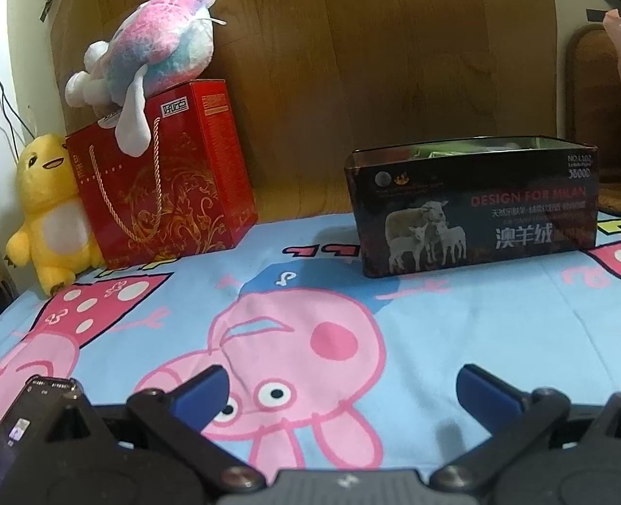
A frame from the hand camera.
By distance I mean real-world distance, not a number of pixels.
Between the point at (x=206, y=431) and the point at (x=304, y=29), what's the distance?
~420 millimetres.
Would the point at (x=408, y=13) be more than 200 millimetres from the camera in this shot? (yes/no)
Yes.
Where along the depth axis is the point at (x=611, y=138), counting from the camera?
~316 millimetres.
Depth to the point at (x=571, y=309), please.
~172 millimetres.
